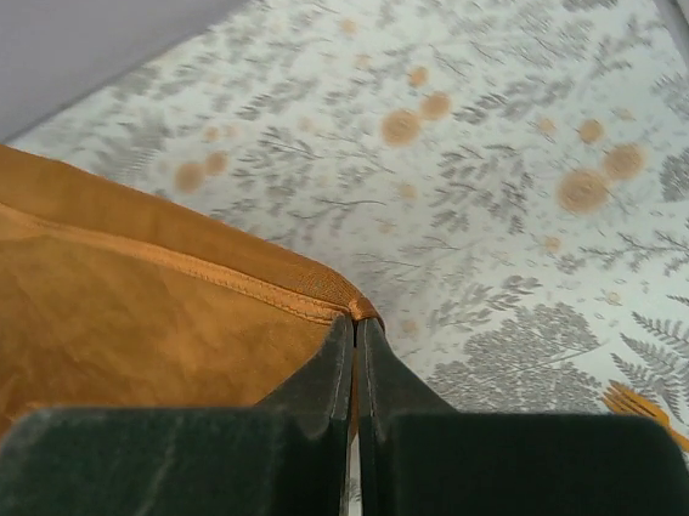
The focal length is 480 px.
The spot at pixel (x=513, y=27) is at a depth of 451 mm.
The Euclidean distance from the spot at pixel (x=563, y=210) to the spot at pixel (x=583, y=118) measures 85 mm.
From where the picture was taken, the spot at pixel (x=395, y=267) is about 459 mm away.
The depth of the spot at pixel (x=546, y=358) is 396 mm.
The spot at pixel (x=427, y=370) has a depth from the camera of 433 mm.
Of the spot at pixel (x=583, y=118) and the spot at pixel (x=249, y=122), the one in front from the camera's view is the spot at pixel (x=583, y=118).
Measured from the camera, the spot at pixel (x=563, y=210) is 409 mm away.
